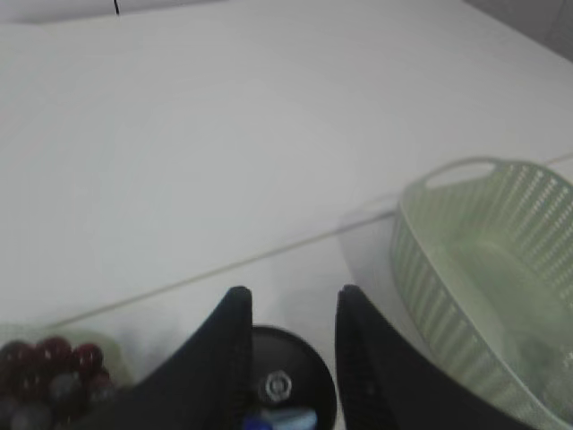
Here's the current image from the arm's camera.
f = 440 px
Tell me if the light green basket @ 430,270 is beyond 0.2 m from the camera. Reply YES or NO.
YES
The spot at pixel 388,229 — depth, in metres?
0.436 m
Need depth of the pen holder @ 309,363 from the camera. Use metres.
0.237 m
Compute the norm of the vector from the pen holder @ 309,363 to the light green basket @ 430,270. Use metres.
0.112 m
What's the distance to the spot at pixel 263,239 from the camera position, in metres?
0.419 m
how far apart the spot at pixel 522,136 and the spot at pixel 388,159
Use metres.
0.183 m
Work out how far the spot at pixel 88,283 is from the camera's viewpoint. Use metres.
0.378 m
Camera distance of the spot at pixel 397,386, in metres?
0.073 m
